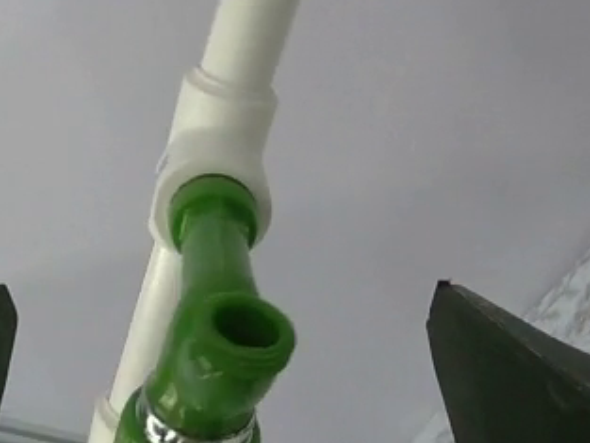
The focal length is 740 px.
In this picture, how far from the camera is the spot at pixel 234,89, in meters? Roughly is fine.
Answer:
It's about 0.24 meters away.
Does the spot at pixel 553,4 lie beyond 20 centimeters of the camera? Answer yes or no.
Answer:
Yes
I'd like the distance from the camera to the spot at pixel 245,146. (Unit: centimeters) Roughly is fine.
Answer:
Looks like 25 centimeters.
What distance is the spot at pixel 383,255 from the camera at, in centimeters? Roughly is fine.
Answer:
Its depth is about 72 centimeters.
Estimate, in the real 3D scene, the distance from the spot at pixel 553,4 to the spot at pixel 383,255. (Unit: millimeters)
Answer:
Looks like 279 millimeters.
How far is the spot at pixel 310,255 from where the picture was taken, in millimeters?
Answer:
It's 727 millimeters away.
